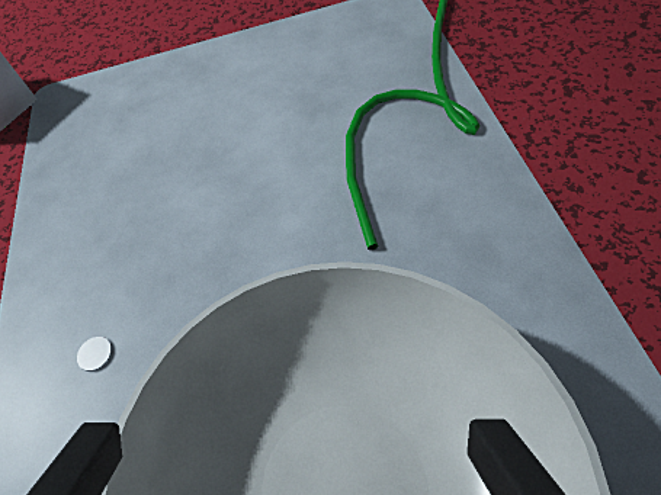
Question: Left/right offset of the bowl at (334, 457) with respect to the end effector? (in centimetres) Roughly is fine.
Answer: 2 centimetres to the right

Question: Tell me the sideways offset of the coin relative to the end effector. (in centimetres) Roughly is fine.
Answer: 11 centimetres to the left

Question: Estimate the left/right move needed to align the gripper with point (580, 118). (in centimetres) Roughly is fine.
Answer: 17 centimetres to the right

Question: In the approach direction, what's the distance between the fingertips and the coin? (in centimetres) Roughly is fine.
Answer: ~13 centimetres

